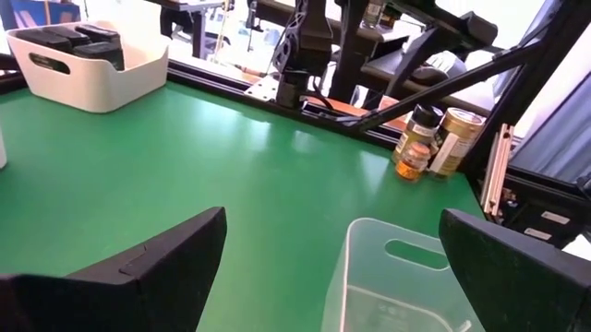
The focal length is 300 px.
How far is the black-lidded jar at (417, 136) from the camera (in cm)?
47.1
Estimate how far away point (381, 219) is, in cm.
38.7
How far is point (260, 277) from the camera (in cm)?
27.8
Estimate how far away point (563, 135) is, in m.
2.312
